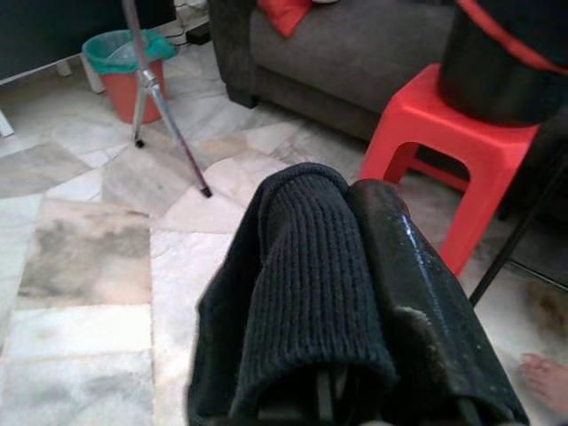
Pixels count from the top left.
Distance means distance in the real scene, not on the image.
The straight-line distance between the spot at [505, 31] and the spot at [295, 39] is 69.5 cm.
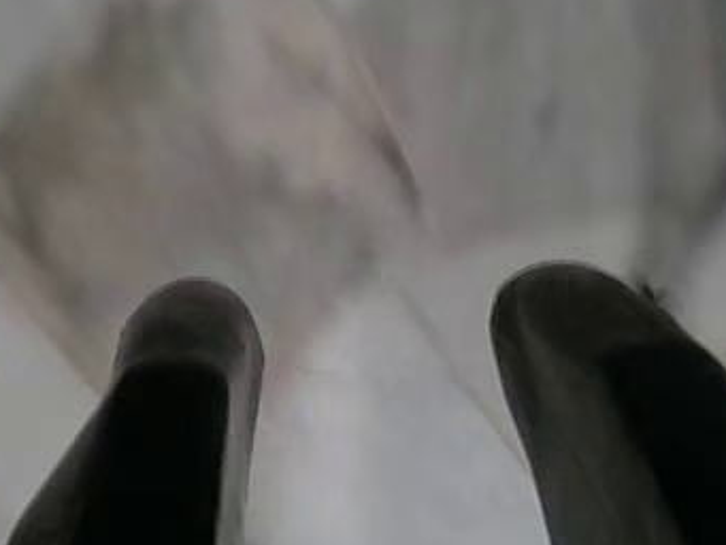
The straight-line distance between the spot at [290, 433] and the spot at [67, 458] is 59.1 cm.
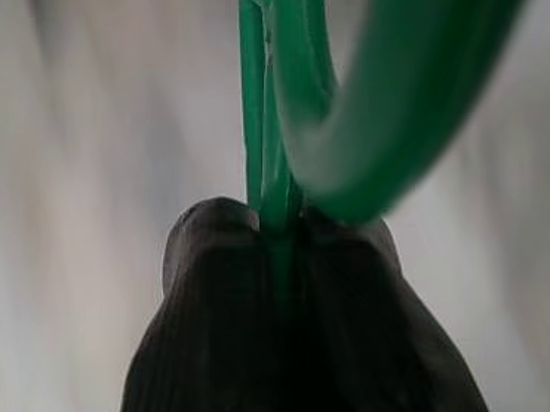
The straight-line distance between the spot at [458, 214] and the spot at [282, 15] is 59.7 cm.
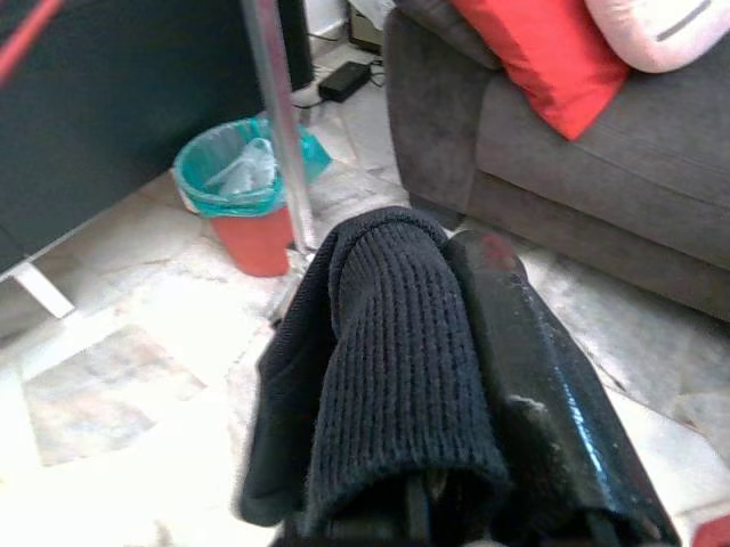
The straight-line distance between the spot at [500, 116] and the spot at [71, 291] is 98.8 cm.
